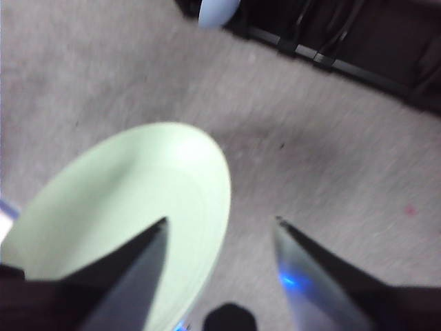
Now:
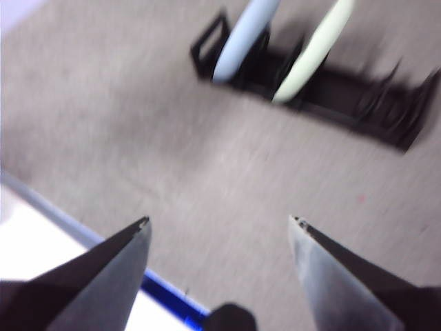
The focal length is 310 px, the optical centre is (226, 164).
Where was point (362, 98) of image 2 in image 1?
[426, 50]
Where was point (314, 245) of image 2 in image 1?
on the gripper
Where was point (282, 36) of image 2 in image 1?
out of view
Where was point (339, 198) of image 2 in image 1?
[381, 208]
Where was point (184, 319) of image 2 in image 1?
out of view
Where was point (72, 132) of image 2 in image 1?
[32, 114]
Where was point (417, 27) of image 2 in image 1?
out of view
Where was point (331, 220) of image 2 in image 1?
[368, 239]
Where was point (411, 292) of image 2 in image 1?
on the gripper
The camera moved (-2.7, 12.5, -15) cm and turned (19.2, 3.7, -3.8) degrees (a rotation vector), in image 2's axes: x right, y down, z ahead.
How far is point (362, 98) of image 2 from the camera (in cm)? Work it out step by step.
Same point in image 1: (426, 50)
Lens distortion: small
Without the rotation = (426, 50) rotated by (-19.2, -3.7, 3.8) degrees = (392, 172)
Shift in y = 172 - 98 = 74 px
Pixels from centre = 172 - 164 = 8 px
Depth = (focal length · move down - pixels from centre · move ahead) / shift = (310 · 12.5 - 8 · (-15)) / 74 = (3875 - (-120)) / 74 = 3995 / 74 = 54.0 cm
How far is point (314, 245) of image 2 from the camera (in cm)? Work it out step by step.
Same point in image 1: it moves with the camera, so can't triangulate
Estimated depth ≈ 10.8 cm
